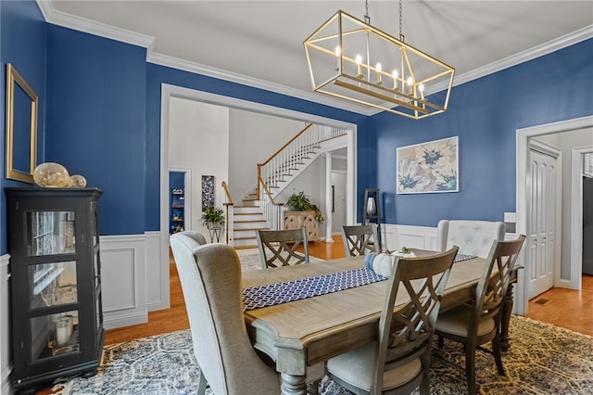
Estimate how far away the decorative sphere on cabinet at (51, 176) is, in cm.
206.6
